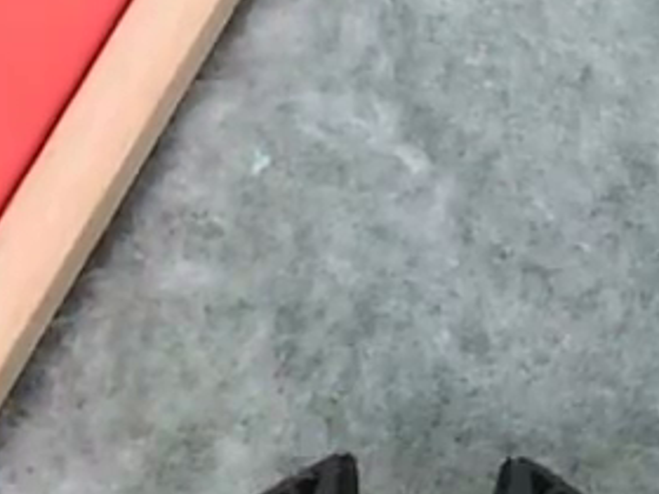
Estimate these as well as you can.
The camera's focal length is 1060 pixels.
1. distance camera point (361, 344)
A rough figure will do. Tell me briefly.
I'd estimate 6 inches.
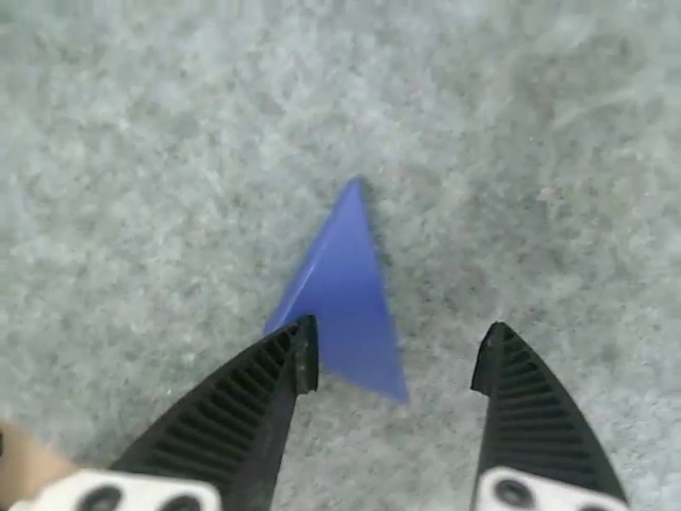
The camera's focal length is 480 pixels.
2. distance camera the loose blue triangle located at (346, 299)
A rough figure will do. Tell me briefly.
I'd estimate 5 inches.
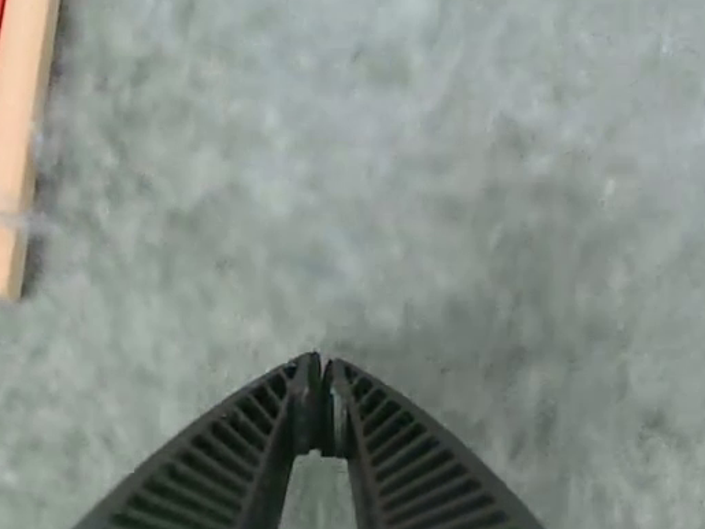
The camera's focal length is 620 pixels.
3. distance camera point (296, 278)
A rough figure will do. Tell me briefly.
I'd estimate 6 inches.
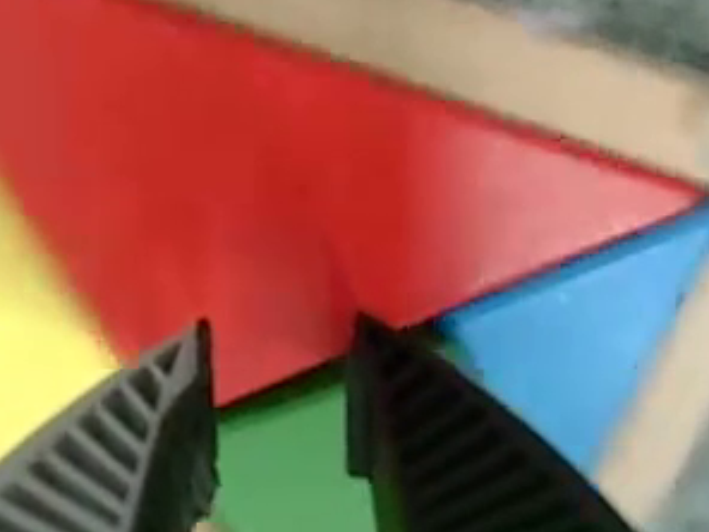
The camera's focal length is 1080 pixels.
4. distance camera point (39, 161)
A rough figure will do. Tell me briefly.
I'd estimate 5 inches.
